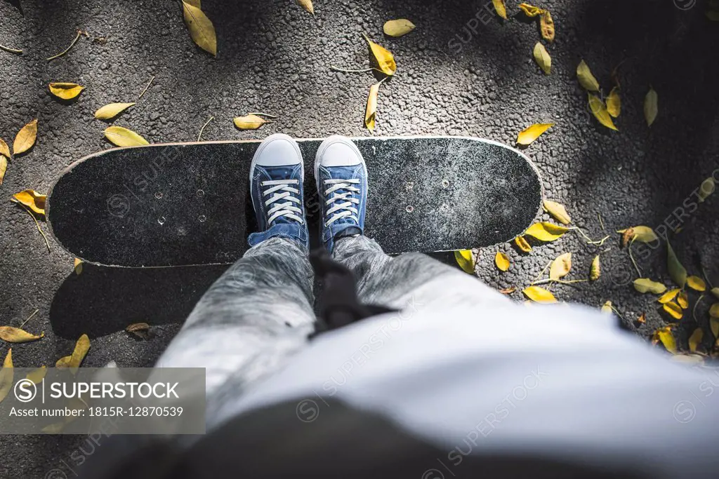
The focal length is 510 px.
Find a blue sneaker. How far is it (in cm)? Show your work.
Position in the image: (279, 190)
Edges: (276, 134), (280, 236)
Apparent size = sqrt((280 - 276)**2 + (236 - 134)**2) = 102 px
Real size ~ 16.4 cm
Depth = focal length * real size / apparent size = 510 * 16.4 / 102 = 82.0 cm
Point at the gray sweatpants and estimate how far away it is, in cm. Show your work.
Position in the image: (286, 313)
Edges: (159, 360), (476, 279)
Apparent size = sqrt((476 - 159)**2 + (360 - 279)**2) = 327 px
Real size ~ 37.0 cm
Depth = focal length * real size / apparent size = 510 * 37.0 / 327 = 57.7 cm
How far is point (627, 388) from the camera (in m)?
0.429
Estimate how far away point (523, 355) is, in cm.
44.7
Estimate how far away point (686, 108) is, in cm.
86.8
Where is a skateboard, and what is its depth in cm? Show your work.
Position in the image: (222, 212)
Edges: (46, 208), (542, 186)
Apparent size = sqrt((542 - 46)**2 + (208 - 186)**2) = 496 px
Real size ~ 79.9 cm
Depth = focal length * real size / apparent size = 510 * 79.9 / 496 = 82.2 cm
